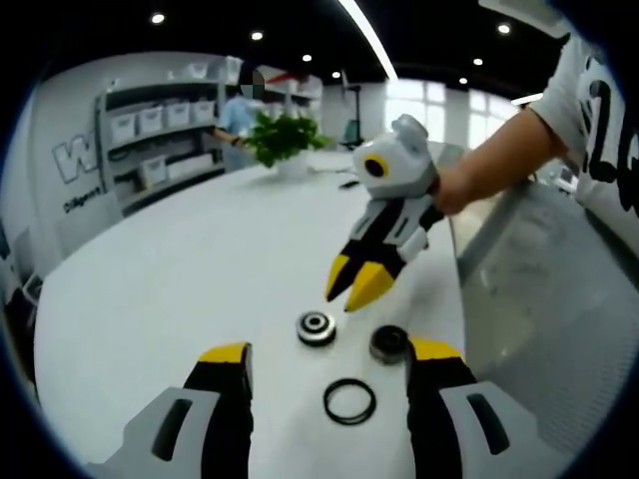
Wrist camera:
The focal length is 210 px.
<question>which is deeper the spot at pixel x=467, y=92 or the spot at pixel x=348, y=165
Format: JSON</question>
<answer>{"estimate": "spot at pixel x=467, y=92"}</answer>
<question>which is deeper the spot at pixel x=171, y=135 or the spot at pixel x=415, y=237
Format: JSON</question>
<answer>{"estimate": "spot at pixel x=171, y=135"}</answer>
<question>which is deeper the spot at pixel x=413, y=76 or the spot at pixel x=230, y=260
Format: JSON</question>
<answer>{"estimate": "spot at pixel x=413, y=76"}</answer>
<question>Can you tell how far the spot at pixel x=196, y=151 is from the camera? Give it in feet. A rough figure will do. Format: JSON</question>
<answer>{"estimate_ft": 7}</answer>
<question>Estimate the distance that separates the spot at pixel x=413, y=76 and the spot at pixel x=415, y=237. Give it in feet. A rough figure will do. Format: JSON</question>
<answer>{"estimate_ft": 18}</answer>
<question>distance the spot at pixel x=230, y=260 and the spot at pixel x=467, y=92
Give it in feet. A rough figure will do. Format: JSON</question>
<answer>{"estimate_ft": 19}</answer>
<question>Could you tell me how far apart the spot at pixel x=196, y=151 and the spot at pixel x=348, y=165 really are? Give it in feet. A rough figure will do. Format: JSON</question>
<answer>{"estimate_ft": 8}</answer>
